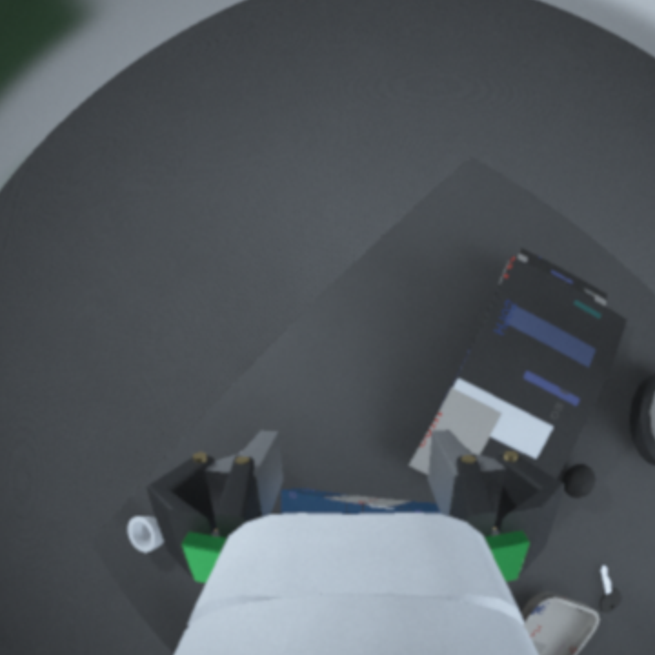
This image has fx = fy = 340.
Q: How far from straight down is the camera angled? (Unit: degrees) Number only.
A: 23
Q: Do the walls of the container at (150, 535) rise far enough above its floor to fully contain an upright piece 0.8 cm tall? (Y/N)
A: Y
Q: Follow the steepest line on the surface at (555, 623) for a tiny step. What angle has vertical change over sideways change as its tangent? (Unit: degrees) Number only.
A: 0
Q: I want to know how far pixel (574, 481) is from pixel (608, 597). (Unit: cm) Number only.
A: 13.8
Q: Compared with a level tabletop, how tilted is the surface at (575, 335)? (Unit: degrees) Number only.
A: 15
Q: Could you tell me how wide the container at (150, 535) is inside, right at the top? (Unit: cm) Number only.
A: 2.5
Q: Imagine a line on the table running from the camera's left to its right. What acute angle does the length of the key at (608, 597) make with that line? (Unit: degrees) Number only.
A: 72
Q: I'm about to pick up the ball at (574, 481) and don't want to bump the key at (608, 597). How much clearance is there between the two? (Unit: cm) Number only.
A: 8.0
